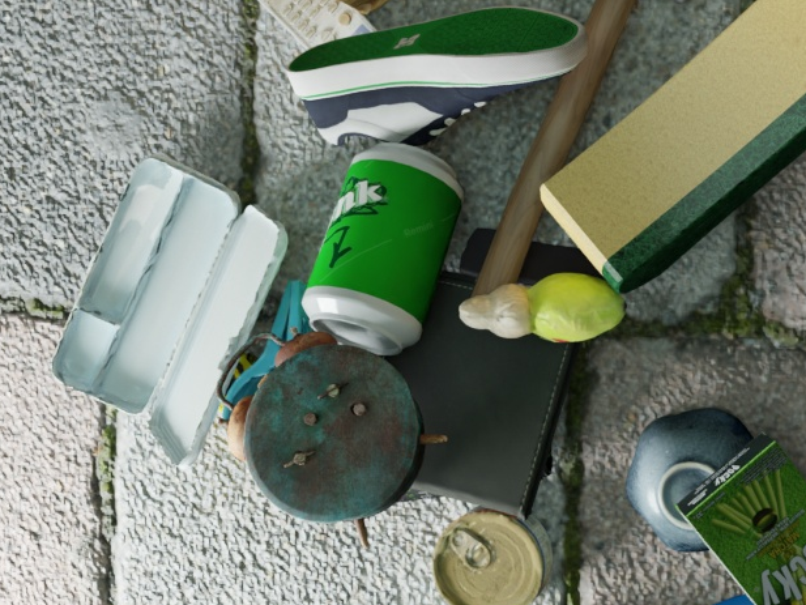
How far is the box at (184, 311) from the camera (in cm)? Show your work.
Edge pixels: (220, 184), (120, 411)
True size ≈ 19.6 cm
Size in pixels = √((220 − 120)² + (411 − 184)²) = 248 px
Focal length ≈ 1200 px
Distance = focal length × true size ÷ size in pixels = 1200 × 19.6 ÷ 248 = 94.8 cm
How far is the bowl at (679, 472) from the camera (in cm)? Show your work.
Edge pixels: (724, 409), (666, 545)
True size ≈ 10.7 cm
Size in pixels = √((724 − 666)² + (545 − 409)²) = 148 px
Distance = focal length × true size ÷ size in pixels = 1200 × 10.7 ÷ 148 = 86.8 cm
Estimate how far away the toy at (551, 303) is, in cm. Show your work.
Edge pixels: (459, 307), (625, 307)
True size ≈ 11.5 cm
Size in pixels = 625 − 459 = 166 px
Distance = focal length × true size ÷ size in pixels = 1200 × 11.5 ÷ 166 = 83.1 cm
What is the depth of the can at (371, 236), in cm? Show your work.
Edge pixels: (414, 147), (352, 345)
True size ≈ 15.1 cm
Size in pixels = √((414 − 352)² + (345 − 147)²) = 207 px
Distance = focal length × true size ÷ size in pixels = 1200 × 15.1 ÷ 207 = 87.5 cm
